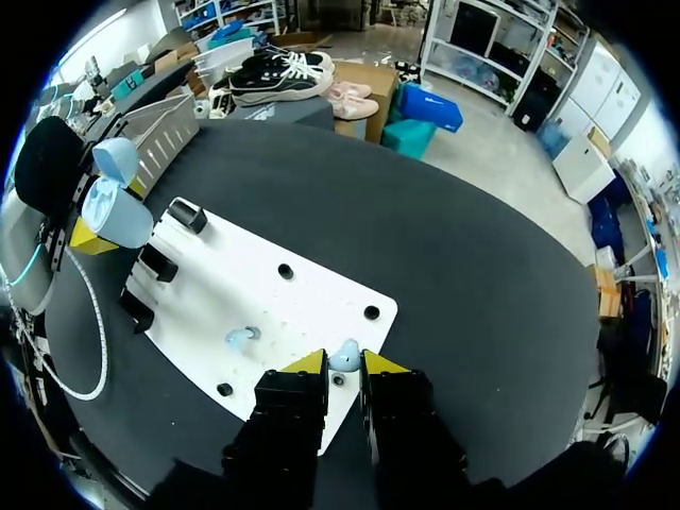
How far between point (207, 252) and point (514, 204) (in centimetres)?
171.7

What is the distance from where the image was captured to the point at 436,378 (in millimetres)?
172

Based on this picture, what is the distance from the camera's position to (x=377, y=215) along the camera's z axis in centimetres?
22.5

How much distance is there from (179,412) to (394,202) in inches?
12.99

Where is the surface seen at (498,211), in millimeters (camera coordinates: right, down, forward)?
(200, -71, 235)

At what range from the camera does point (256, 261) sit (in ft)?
0.644

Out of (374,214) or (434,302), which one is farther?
(374,214)

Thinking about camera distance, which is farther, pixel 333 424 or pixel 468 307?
pixel 468 307

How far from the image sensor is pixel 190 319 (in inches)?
6.91

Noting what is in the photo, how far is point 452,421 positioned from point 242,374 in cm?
19.6

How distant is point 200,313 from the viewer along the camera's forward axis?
178 mm

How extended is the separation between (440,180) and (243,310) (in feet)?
0.861

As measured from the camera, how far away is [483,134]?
146.5 centimetres

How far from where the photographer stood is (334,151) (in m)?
0.257

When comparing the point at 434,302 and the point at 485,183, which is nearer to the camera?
the point at 434,302

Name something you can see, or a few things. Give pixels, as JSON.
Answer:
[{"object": "small blue earbud", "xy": [343, 354]}]

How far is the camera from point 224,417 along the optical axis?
154 millimetres

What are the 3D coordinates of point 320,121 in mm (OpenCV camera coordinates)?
(-67, -400, 522)
